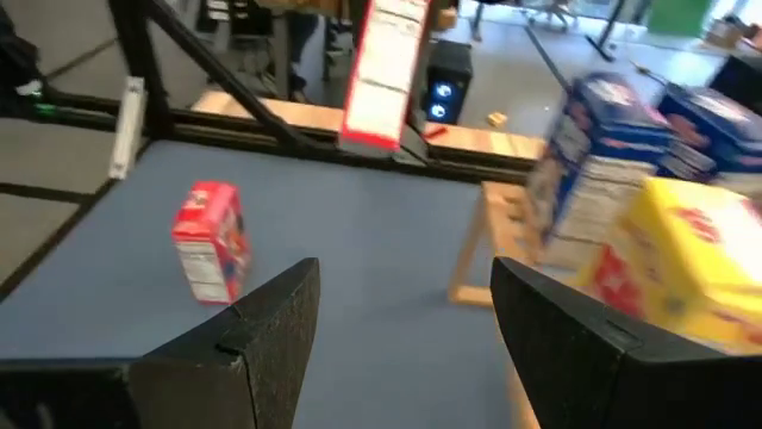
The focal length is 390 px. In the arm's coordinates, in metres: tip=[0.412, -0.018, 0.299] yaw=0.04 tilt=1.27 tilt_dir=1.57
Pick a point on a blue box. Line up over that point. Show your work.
Blue box: at (712, 156)
Spot straight below the gripper: below the picture
Gap right in the picture ≈ 0.196 m
Gap up in the picture ≈ 0.130 m
Picture right, in the arm's axes = (cos(yaw), sin(yaw)) = (cos(0.04), sin(0.04)) = (0.999, 0.040)
Picture up, in the arm's axes = (-sin(yaw), cos(yaw)) = (-0.040, 0.999)
Move = gap right * picture right + gap up * picture up = 0.196 * (0.999, 0.040) + 0.130 * (-0.040, 0.999) = (0.191, 0.138) m
Target = tip + move = (0.412, -0.018) + (0.191, 0.138) = (0.603, 0.120) m
Distance to move = sqrt(0.191^2 + 0.138^2) = 0.236 m
Already lined up (within 0.02 m)? 0.236 >= 0.02, so no
